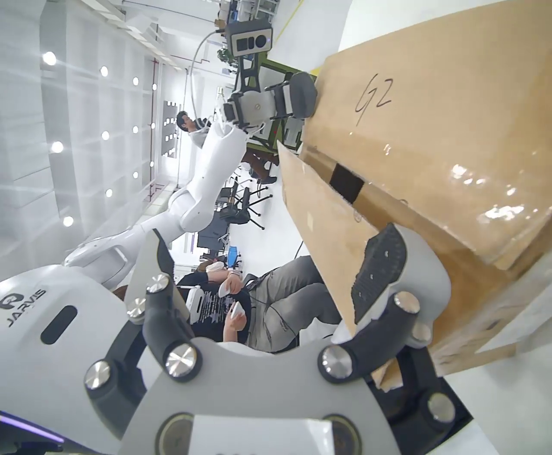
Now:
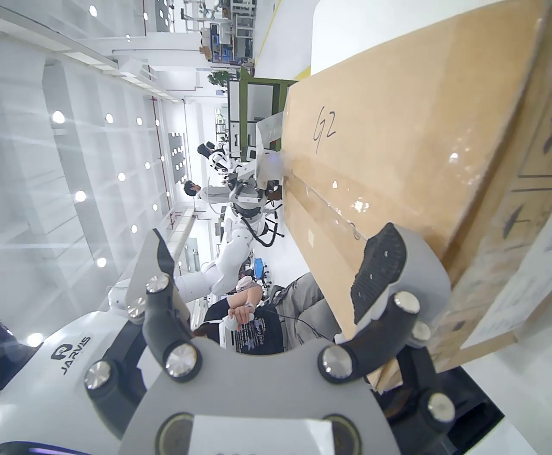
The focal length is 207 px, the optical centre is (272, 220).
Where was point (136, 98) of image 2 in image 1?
[137, 57]
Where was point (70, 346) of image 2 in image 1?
[21, 297]
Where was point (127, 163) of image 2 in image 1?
[114, 122]
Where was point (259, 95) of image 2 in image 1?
[270, 80]
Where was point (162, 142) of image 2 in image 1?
[155, 109]
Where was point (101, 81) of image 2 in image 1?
[103, 30]
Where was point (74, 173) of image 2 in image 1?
[55, 121]
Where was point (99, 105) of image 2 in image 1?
[96, 55]
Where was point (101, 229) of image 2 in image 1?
[74, 187]
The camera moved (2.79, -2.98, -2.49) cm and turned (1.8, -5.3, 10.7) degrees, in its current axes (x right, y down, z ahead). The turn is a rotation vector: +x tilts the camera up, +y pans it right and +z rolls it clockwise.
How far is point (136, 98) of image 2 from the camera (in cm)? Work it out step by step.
In image 1: (137, 57)
Lens distortion: too large to triangulate
Depth by eye ≈ 541.5 cm
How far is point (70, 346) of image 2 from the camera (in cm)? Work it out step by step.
In image 1: (21, 297)
Lens distortion: too large to triangulate
Depth by eye ≈ 33.3 cm
